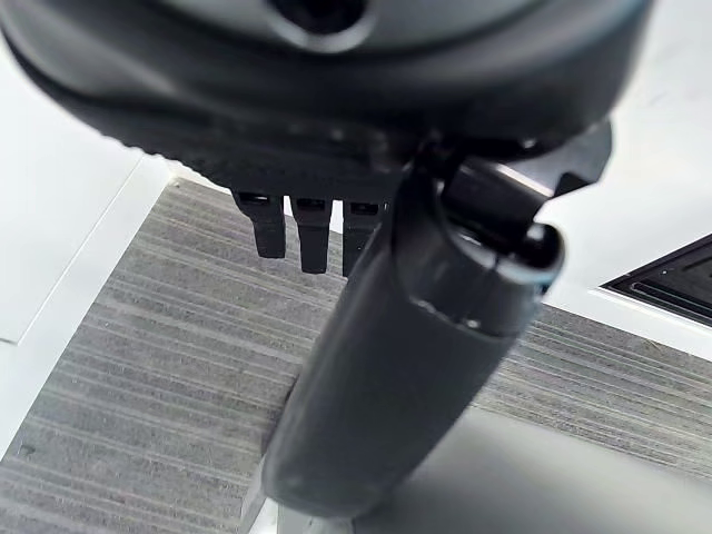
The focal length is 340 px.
Input: Can you tell me which is farther away, the spot at (51,322) or the spot at (565,324)?
Output: spot at (565,324)
Input: How far from the camera would you say the spot at (665,109) is in m?
Output: 0.324
Input: Is the spot at (654,312) farther from the camera than the spot at (228,56)? Write 1 for yes and 0 for no.
Output: 1
Input: Quick one: the spot at (650,404) or the spot at (155,515), which is farther out from the camera?
Output: spot at (650,404)
Input: What's the straight distance from the spot at (228,56) over to the spot at (654,312) in m?
Output: 0.881
Input: dist the spot at (665,109) to the spot at (650,404) in m?
Output: 0.659
Input: Estimate the real-world distance between the spot at (155,515) and the spot at (51,322). In m, please.
Output: 0.338
